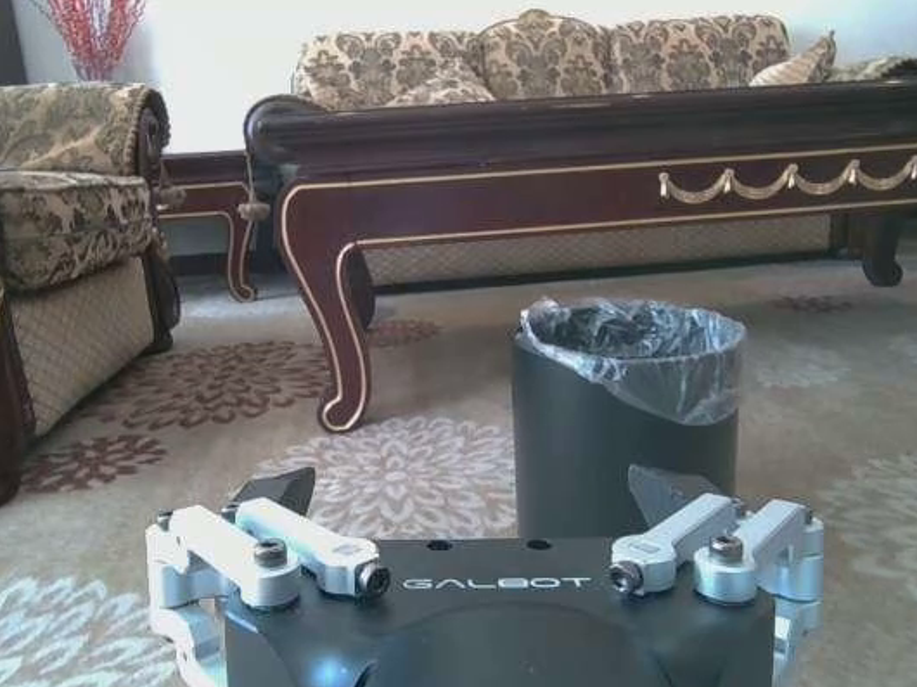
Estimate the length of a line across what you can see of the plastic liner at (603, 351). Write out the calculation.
Physical size ≈ 19.6 cm
Edges: (516, 337), (739, 374)
Size in the image = sqrt((739 - 516)^2 + (374 - 337)^2) = 226 px
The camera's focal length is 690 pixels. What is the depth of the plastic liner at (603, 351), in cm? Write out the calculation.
Distance = focal length * physical size / size in the image = 690 * 19.6 / 226 = 59.8 cm
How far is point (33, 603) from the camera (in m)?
0.72
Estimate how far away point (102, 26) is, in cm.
274.5
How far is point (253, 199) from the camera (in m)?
2.24
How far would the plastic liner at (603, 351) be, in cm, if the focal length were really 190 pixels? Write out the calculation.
Distance = focal length * physical size / size in the image = 190 * 19.6 / 226 = 16.5 cm
